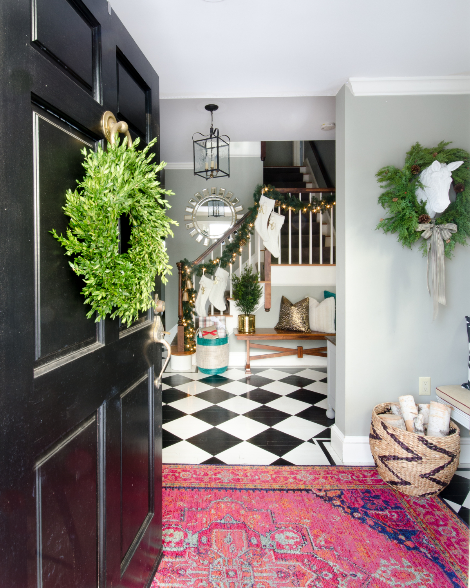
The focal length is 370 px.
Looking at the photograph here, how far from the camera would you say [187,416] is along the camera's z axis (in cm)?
304

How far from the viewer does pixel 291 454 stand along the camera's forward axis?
7.92ft

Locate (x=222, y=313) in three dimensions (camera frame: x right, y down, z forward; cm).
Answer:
(-16, 24, 471)

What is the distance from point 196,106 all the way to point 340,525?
9.53 ft

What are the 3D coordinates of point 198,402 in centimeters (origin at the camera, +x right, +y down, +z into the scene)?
(-33, 100, 336)

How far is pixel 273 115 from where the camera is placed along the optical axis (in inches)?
116

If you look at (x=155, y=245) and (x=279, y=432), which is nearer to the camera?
(x=155, y=245)

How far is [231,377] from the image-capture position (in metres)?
4.20

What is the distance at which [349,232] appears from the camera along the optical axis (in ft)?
7.52

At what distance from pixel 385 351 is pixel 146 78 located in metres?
1.99

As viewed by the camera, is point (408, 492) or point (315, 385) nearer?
point (408, 492)

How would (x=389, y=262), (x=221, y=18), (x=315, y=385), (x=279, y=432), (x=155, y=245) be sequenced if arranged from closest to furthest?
(x=155, y=245)
(x=221, y=18)
(x=389, y=262)
(x=279, y=432)
(x=315, y=385)

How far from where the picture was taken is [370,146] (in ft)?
7.43

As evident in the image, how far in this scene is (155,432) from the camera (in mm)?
1497

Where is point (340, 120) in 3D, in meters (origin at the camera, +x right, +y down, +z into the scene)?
(0.68, -1.12, 2.35)

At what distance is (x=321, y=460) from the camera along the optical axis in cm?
234

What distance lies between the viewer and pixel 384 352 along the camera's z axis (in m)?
2.32

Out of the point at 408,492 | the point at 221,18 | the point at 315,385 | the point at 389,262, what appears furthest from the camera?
the point at 315,385

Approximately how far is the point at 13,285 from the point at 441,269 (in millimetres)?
2177

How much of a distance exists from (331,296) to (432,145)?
2388 mm

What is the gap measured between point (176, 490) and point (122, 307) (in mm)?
1434

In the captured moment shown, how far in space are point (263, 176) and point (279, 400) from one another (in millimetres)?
3663

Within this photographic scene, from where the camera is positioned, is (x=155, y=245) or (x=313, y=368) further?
(x=313, y=368)
